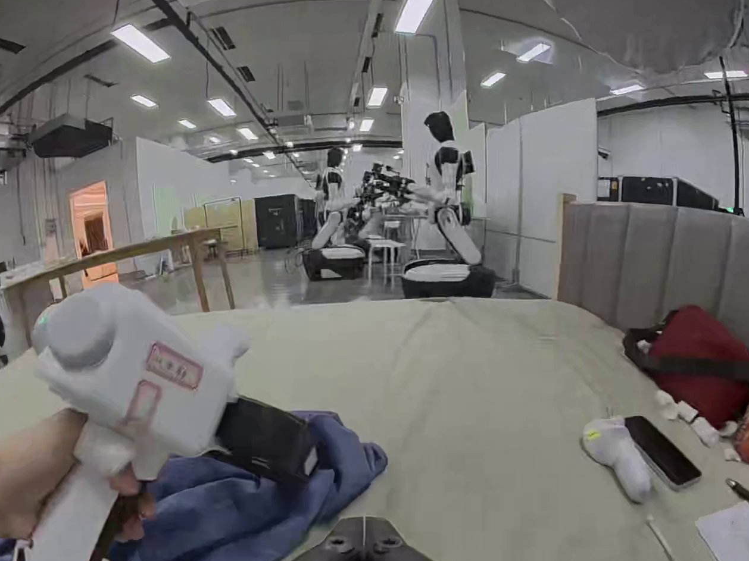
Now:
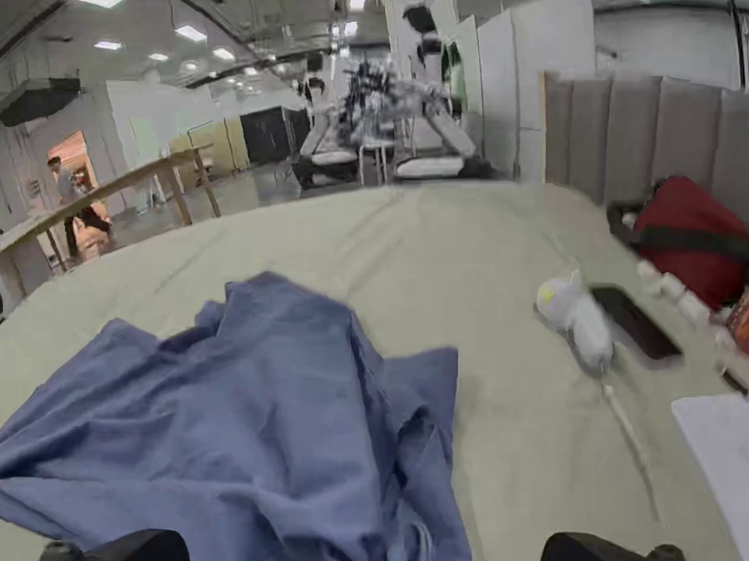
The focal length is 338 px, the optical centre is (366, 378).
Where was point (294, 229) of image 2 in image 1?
[335, 340]
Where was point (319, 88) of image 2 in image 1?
[336, 183]
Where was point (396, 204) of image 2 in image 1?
[428, 325]
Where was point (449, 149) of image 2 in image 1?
[455, 255]
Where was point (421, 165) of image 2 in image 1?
[429, 271]
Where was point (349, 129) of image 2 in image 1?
[357, 226]
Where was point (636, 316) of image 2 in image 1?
[658, 441]
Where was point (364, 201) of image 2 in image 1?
[394, 316]
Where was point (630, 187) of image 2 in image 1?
[642, 310]
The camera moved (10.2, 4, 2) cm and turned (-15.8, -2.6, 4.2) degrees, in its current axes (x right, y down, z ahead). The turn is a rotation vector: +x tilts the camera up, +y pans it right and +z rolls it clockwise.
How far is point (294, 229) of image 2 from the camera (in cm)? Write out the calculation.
Match in image 1: (335, 340)
Lens distortion: too large to triangulate
Depth by eye ≈ 64.7 cm
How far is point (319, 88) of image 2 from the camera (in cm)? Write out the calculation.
Match in image 1: (336, 183)
Lens distortion: too large to triangulate
Depth by eye ≈ 252.0 cm
